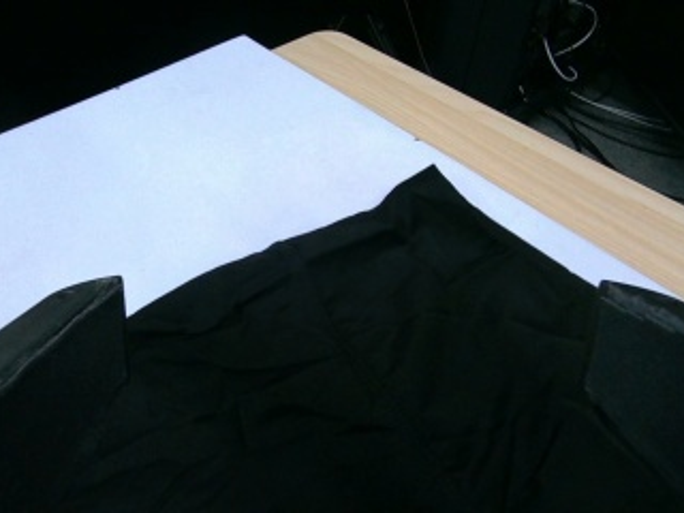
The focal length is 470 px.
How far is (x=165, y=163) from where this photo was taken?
0.980ft

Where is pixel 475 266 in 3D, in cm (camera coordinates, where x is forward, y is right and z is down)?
(24.5, 6.8, 0.5)

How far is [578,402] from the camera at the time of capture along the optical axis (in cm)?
20.0

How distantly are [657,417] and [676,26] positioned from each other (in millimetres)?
1485

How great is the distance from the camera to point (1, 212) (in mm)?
267

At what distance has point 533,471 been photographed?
18.0 cm

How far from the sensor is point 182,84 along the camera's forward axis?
35.7cm

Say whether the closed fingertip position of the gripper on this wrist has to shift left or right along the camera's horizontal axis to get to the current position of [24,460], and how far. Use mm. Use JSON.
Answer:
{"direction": "left", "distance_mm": 41}

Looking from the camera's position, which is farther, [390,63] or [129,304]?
[390,63]

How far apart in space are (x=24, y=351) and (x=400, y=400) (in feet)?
0.523

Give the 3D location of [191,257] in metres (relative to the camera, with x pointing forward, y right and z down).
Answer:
(0.250, -0.083, 0.001)

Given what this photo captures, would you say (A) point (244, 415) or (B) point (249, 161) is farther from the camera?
(B) point (249, 161)

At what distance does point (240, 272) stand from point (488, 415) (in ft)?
0.423

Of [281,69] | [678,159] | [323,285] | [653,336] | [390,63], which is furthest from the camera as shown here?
[678,159]

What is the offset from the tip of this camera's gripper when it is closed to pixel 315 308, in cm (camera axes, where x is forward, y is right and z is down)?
(10.8, -1.3, 1.8)

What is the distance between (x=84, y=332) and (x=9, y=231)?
0.245 m

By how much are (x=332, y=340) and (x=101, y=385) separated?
0.142 meters

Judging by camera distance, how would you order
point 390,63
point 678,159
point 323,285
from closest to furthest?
1. point 323,285
2. point 390,63
3. point 678,159

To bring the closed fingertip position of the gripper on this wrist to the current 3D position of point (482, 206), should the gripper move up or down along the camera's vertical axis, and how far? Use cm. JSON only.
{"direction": "up", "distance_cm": 3.6}

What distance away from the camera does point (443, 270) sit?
24.2 cm

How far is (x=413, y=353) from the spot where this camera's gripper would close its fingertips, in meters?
0.109

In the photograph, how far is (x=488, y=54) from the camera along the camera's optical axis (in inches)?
45.58

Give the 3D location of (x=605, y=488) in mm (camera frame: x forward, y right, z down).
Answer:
(176, 96, 85)

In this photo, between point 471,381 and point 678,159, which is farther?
point 678,159

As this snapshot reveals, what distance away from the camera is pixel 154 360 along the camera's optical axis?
20.4 centimetres

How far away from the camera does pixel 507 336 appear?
8.61 inches

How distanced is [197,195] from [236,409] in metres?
0.142
